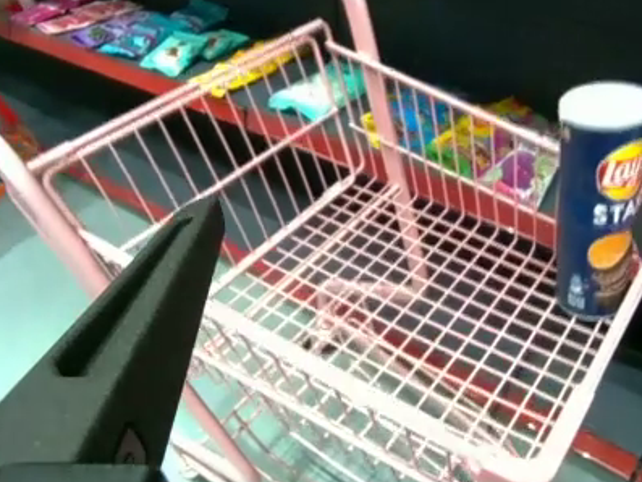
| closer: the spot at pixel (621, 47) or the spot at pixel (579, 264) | spot at pixel (579, 264) |
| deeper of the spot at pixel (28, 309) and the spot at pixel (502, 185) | spot at pixel (28, 309) |
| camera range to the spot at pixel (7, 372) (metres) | 1.419 |
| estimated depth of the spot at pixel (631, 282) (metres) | 0.433 |
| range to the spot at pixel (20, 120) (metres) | 2.114 |
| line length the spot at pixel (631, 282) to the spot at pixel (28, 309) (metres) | 1.564 |
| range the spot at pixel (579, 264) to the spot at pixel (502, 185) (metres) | 0.331 |
